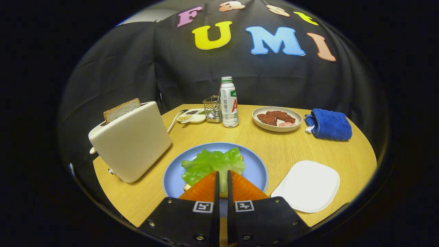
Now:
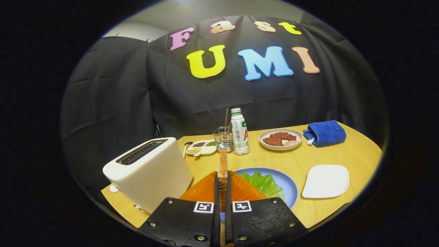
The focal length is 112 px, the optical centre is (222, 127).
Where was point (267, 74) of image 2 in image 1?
[276, 50]
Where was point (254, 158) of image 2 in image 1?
[240, 134]
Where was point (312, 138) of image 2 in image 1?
[312, 126]
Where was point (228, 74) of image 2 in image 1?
[233, 47]
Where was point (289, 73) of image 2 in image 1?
[301, 54]
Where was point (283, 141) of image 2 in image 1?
[278, 121]
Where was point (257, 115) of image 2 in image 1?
[259, 90]
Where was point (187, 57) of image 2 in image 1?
[193, 31]
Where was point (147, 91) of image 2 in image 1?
[152, 63]
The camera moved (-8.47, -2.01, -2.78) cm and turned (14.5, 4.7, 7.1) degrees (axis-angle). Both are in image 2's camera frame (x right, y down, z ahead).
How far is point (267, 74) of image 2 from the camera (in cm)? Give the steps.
Match in image 1: (276, 50)
Lens distortion: too large to triangulate
Depth ≈ 65.2 cm
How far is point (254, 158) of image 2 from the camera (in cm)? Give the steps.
Match in image 1: (240, 134)
Lens distortion: too large to triangulate
Depth ≈ 40.0 cm
